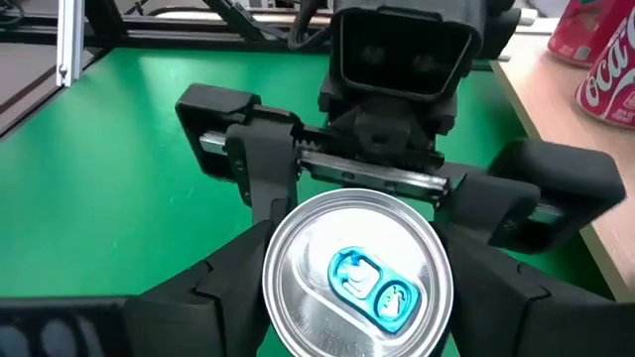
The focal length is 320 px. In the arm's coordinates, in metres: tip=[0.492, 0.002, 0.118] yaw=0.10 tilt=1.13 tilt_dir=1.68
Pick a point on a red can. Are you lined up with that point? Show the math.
Red can: at (605, 93)
Spot straight below the gripper: (351, 235)
Error right in the picture ~ 0.222 m
Error up in the picture ~ 0.173 m
Picture right, in the arm's axes = (cos(yaw), sin(yaw)) = (cos(0.10), sin(0.10)) = (0.995, 0.100)
Picture up, in the arm's axes = (-sin(yaw), cos(yaw)) = (-0.100, 0.995)
Move = error right * picture right + error up * picture up = 0.222 * (0.995, 0.100) + 0.173 * (-0.100, 0.995) = (0.204, 0.194) m
Target = tip + move = (0.492, 0.002) + (0.204, 0.194) = (0.696, 0.196) m
Distance to move = sqrt(0.204**2 + 0.194**2) = 0.282 m
Lined up (within 0.02 m)? 0.282 >= 0.02, so no
